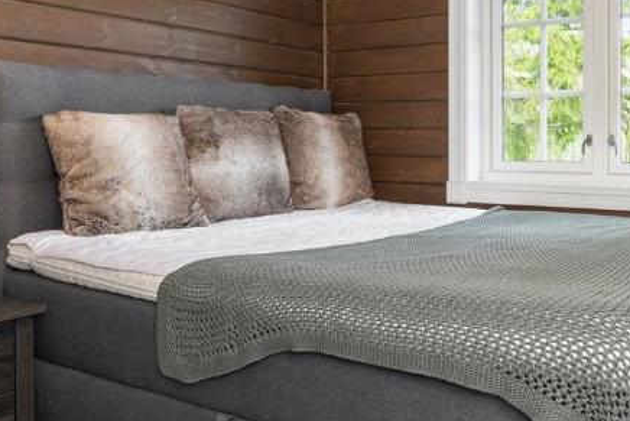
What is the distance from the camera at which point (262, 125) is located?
3.16 meters

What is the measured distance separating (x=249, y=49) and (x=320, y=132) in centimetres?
56

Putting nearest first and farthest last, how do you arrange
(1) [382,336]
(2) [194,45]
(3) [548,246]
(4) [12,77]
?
(1) [382,336] → (3) [548,246] → (4) [12,77] → (2) [194,45]

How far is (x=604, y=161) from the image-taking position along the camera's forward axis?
3.05m

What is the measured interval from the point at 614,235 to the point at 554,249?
1.18 ft

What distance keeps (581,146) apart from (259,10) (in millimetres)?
1688

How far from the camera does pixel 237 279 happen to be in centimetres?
183

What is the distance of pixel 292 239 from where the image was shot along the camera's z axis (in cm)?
243

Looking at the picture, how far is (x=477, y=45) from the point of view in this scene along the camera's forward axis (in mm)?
3436

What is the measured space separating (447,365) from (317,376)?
0.36 m

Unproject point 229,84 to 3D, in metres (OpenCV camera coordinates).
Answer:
(-0.37, -0.57, 3.32)

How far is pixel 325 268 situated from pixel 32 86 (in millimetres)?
1403

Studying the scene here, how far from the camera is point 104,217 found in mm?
2576

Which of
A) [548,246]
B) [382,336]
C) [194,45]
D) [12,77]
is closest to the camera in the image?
[382,336]

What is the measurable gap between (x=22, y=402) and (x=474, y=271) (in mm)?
1378

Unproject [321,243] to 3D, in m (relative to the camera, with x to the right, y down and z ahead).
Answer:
(0.03, 0.10, 2.33)

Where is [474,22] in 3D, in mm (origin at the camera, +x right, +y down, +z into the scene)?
(781, -924, 3416)

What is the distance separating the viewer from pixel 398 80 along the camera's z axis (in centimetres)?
365

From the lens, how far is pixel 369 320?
152 cm

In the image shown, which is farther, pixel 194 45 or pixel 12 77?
pixel 194 45

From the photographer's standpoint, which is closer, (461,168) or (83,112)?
(83,112)

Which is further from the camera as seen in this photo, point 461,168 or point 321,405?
point 461,168

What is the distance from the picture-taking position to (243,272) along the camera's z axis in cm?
186
